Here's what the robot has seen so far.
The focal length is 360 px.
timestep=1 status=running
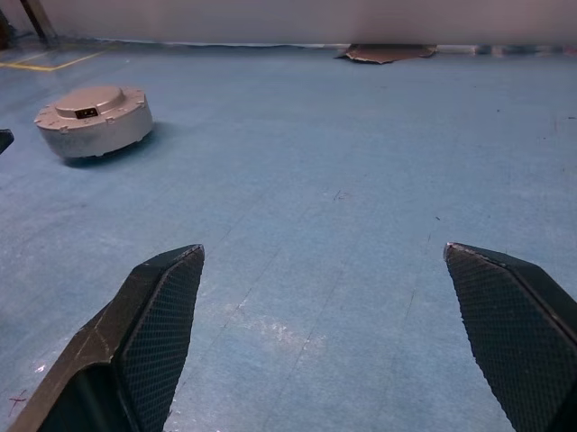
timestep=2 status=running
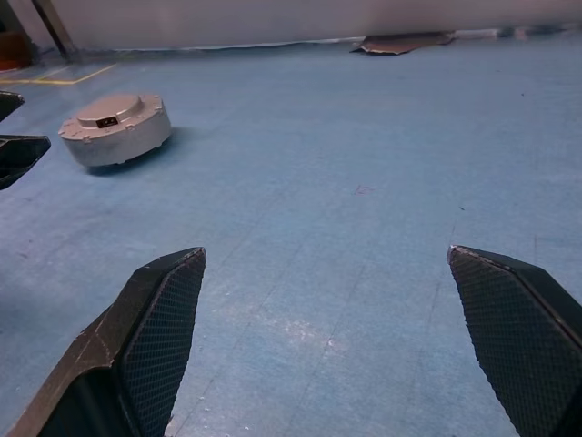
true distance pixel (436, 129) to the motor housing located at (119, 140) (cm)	28.4
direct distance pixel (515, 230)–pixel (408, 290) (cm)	7.8
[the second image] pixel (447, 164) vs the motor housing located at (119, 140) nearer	pixel (447, 164)
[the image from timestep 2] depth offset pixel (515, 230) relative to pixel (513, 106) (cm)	-10.8
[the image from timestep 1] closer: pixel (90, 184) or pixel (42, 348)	pixel (42, 348)
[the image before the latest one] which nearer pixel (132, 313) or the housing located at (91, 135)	pixel (132, 313)
